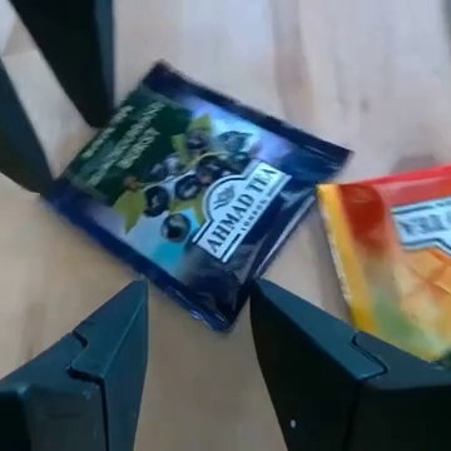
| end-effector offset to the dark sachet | Left 0.005m, up 0.027m and forward 0.012m. |
